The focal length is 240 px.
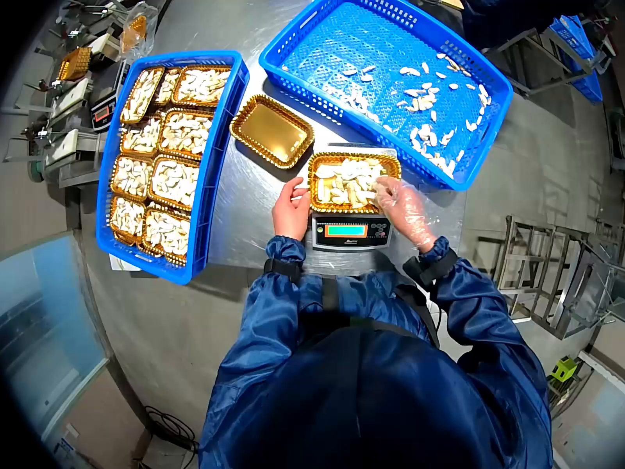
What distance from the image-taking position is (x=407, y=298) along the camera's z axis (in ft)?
1.46

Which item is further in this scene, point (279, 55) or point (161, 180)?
point (161, 180)

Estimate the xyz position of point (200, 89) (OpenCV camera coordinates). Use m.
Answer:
(-0.310, -0.379, 0.503)

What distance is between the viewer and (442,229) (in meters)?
0.59

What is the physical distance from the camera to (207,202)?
568mm

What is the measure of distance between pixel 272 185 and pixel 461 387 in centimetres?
56.4

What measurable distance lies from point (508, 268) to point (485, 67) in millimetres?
1446

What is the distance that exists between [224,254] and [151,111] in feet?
1.56

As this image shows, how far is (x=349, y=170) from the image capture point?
1.527 feet

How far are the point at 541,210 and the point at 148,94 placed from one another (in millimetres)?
2376

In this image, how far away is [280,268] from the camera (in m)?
0.38

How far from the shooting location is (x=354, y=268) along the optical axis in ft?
2.06

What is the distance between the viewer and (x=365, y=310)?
1.330ft

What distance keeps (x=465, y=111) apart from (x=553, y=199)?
63.69 inches

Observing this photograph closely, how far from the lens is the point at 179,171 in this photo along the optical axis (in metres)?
0.54

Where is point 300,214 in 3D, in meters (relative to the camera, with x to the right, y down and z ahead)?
(-0.021, -0.036, 0.429)

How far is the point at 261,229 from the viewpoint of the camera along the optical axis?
61.7cm

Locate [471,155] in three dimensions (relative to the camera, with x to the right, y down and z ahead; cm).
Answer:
(41.4, -21.4, 50.9)

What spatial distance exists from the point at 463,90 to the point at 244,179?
667 mm
